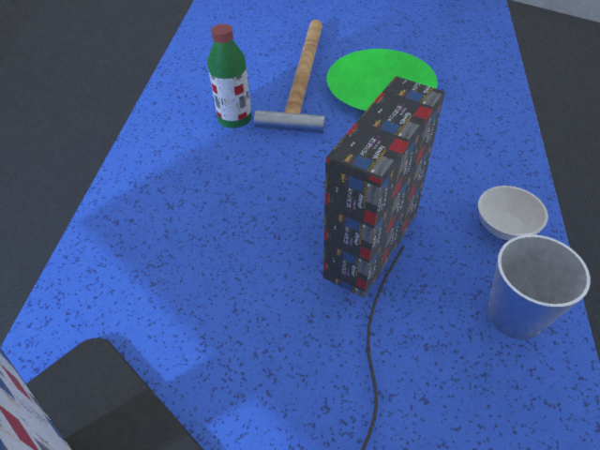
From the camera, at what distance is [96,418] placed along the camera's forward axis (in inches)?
20.19

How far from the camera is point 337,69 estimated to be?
894 mm

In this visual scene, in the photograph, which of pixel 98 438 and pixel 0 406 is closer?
pixel 0 406

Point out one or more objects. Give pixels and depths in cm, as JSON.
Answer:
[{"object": "bowl", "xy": [511, 212], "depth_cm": 68.3}, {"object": "cup", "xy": [537, 279], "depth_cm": 57.7}]

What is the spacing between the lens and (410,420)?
0.514m

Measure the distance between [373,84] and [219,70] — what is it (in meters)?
0.282

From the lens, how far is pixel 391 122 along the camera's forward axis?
503 mm

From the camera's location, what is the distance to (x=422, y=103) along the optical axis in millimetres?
521

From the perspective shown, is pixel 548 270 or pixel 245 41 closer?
pixel 548 270

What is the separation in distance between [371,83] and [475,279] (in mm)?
415

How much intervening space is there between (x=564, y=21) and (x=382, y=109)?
246.5 centimetres

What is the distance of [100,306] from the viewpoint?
60.9 cm

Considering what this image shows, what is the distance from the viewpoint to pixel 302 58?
89.9 centimetres

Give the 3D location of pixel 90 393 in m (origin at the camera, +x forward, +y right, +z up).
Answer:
(0.530, -0.219, -0.176)

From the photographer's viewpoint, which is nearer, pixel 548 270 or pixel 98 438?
pixel 98 438

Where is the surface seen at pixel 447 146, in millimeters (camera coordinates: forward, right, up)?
(778, 226, 120)

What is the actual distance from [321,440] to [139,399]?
0.191 m

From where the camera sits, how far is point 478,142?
783 millimetres
